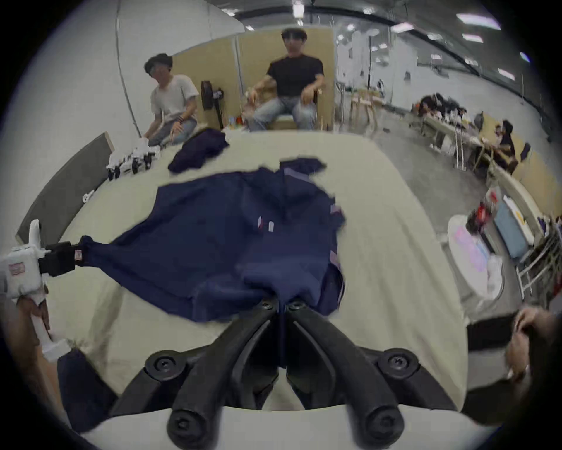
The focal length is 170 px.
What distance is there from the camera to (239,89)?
1.378 metres

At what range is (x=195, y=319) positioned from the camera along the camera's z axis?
0.710 ft

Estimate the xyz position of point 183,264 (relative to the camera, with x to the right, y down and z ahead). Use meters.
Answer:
(-0.182, 0.074, 0.270)

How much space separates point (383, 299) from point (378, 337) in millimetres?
65

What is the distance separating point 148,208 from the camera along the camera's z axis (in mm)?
447

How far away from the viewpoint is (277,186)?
0.379 metres

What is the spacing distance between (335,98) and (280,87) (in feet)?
2.009

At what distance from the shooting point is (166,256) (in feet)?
0.928

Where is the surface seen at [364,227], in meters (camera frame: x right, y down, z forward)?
(0.181, 0.005, 0.333)

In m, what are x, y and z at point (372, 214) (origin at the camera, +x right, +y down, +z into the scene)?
(0.217, -0.025, 0.357)

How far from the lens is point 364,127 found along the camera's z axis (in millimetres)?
2424

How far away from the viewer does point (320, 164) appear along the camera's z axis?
50.7cm

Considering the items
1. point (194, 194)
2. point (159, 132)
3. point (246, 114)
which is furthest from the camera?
point (246, 114)

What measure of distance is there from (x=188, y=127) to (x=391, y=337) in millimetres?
1587

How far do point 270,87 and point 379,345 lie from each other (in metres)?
1.836

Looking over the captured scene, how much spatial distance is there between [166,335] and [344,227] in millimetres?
406

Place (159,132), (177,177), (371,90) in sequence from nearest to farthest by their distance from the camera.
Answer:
(177,177) < (159,132) < (371,90)

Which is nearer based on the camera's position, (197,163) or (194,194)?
(194,194)

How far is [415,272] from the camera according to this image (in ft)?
0.811

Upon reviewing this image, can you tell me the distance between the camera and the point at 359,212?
36.3 cm

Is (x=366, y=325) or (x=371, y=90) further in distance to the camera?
(x=371, y=90)

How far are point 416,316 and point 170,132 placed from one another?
1.553 meters

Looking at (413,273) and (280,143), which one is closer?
(413,273)
